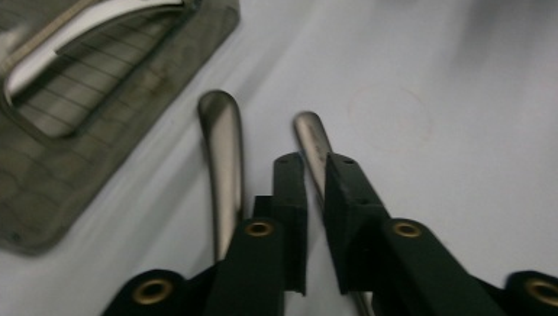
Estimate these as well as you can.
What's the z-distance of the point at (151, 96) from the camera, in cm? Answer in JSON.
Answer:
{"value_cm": 13.2}
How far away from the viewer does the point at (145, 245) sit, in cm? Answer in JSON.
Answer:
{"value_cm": 12.0}
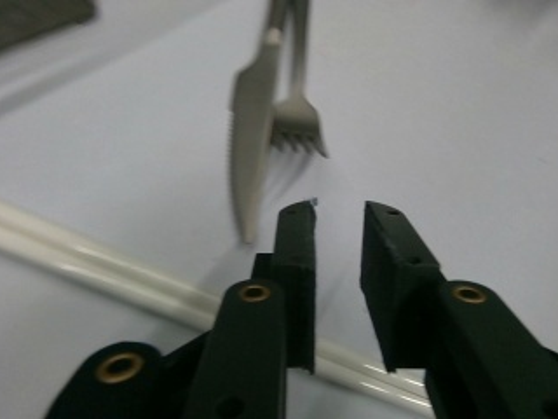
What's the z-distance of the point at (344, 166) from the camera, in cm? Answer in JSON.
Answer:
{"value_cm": 17.2}
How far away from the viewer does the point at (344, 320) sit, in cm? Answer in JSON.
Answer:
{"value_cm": 13.3}
